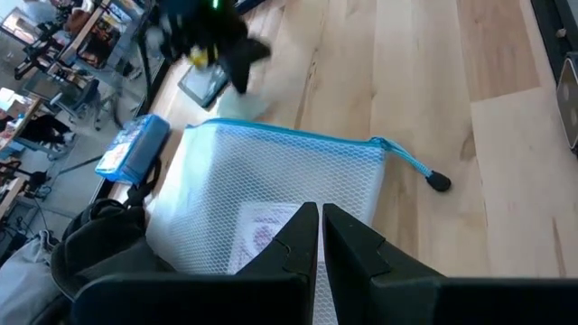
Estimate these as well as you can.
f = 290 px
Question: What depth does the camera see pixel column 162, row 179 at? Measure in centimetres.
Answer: The camera is 50.5 cm from pixel column 162, row 179.

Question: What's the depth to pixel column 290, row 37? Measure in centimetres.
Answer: 46.9 cm.

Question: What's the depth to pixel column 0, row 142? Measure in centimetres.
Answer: Somewhere near 341.5 cm.

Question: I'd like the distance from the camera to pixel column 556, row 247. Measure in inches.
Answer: I'd say 6.6 in.

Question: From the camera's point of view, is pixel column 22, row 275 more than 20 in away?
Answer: no

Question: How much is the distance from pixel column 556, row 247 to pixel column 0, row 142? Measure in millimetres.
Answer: My estimate is 4845 mm.

